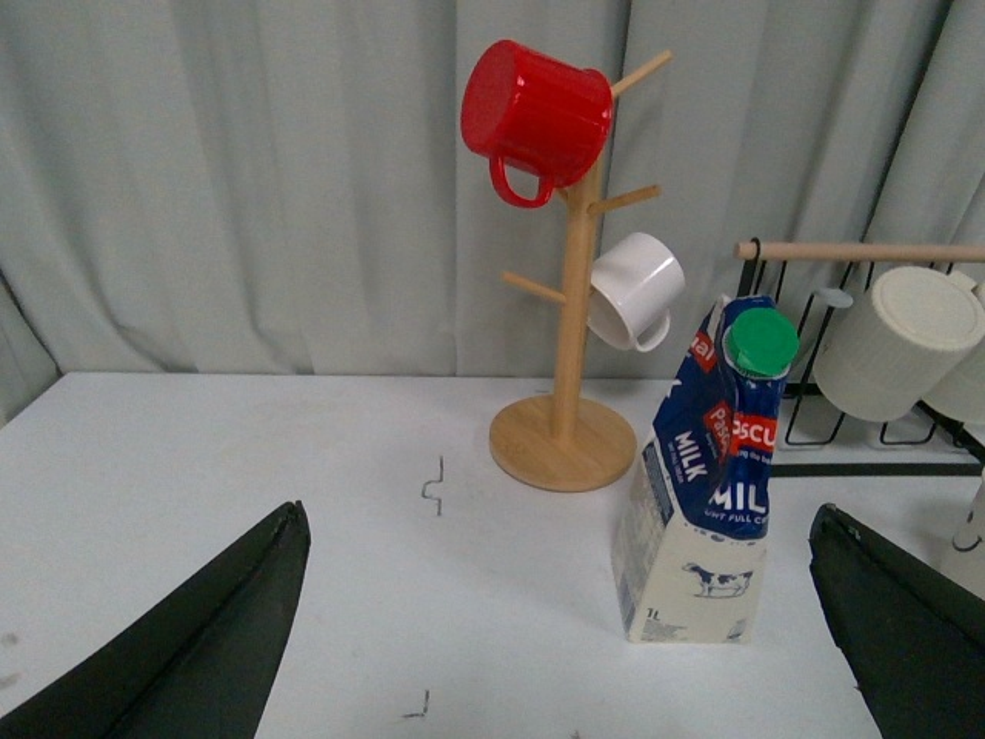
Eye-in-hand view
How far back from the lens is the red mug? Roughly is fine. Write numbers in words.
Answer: thirty-four centimetres
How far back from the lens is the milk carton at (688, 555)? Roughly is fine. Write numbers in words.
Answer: thirty-one centimetres
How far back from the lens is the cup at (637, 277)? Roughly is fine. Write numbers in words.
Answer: forty-six centimetres
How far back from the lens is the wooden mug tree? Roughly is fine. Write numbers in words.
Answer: fifty-two centimetres
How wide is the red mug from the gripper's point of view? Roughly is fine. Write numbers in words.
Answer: nine centimetres
